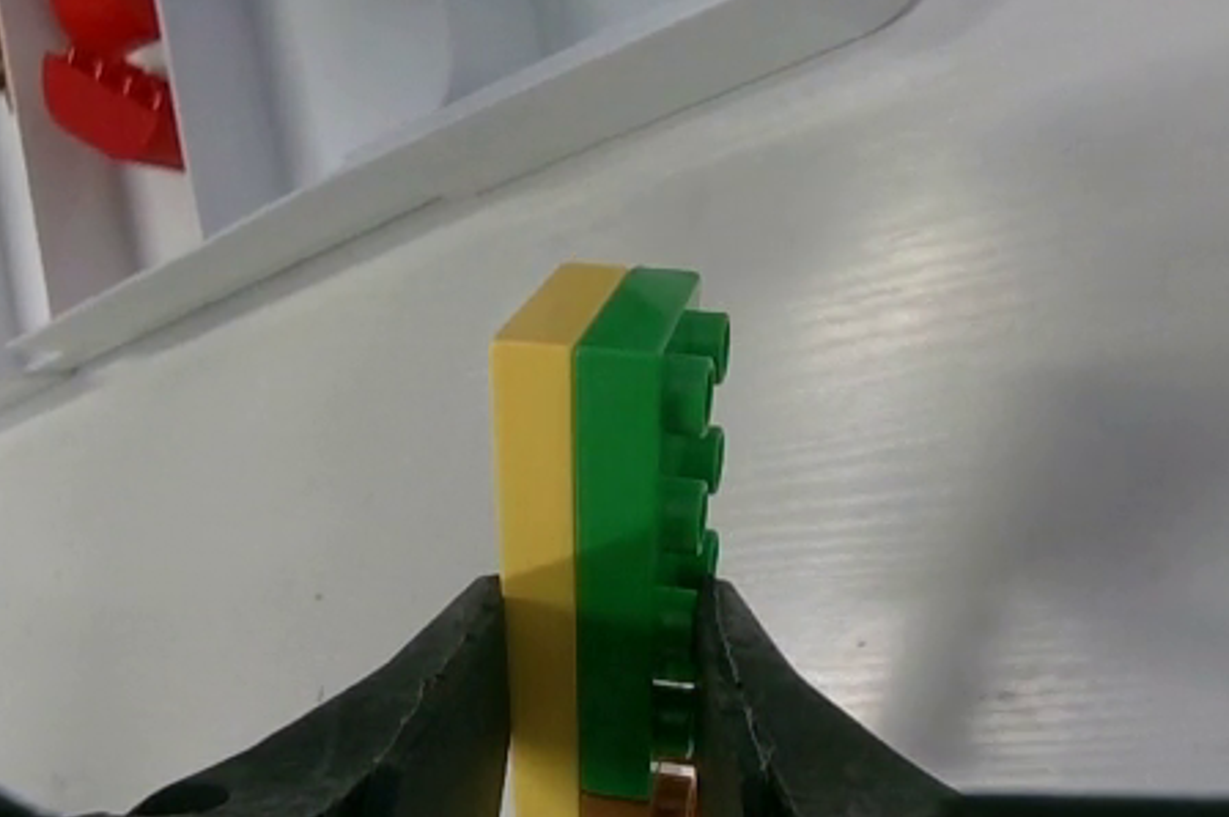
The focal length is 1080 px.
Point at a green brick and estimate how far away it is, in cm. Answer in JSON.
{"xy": [654, 355], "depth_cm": 11.9}
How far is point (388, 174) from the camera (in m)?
0.264
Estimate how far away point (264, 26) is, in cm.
32.3
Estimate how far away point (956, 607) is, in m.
0.232
